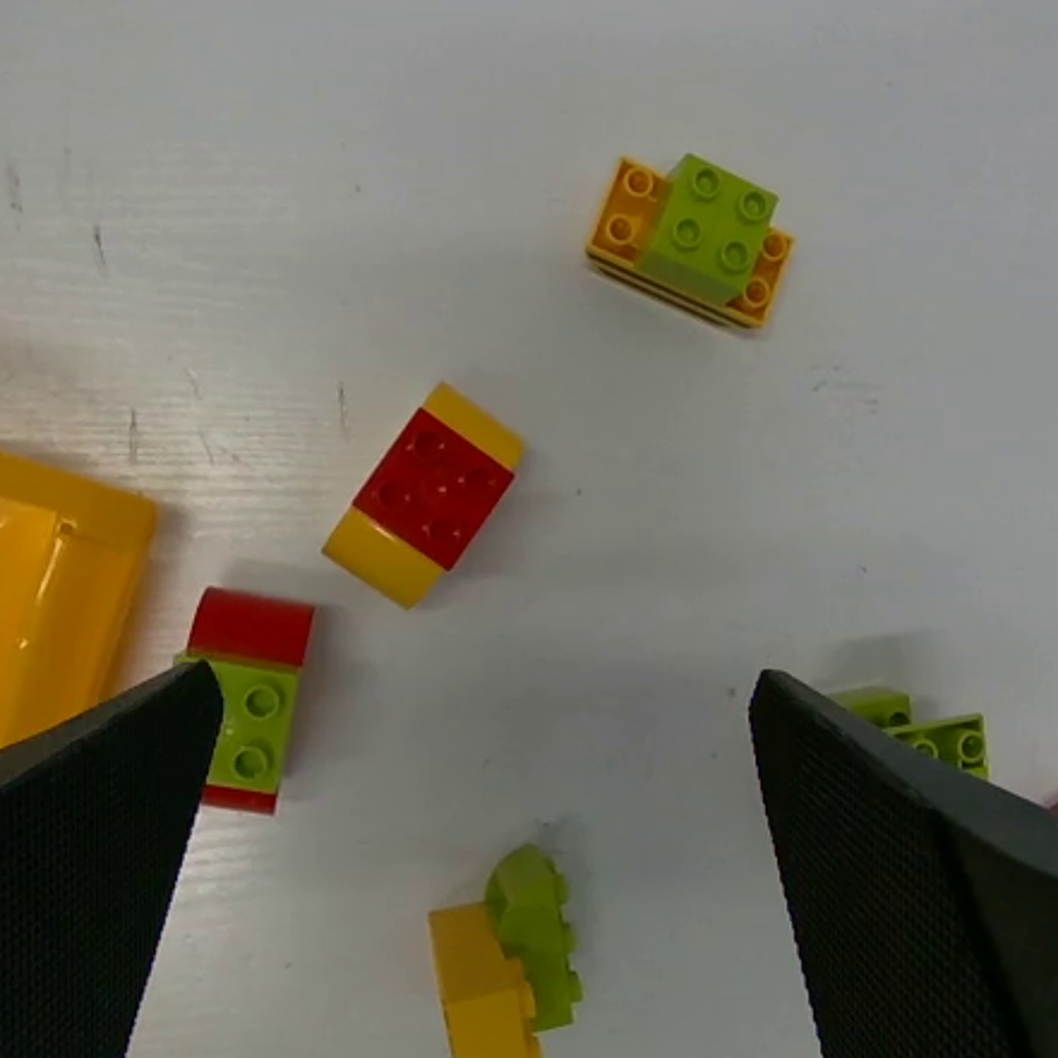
which way does the yellow brick @ [363, 548] need to move to get to the lime green lego @ [716, 217]? left or right? Right.
Is the gripper opening of 1cm too narrow to fit around the lime green lego @ [716, 217]? Yes or no? Yes.
To reach the lime green lego @ [716, 217] in this image, which way should the yellow brick @ [363, 548] go vertically? Up.
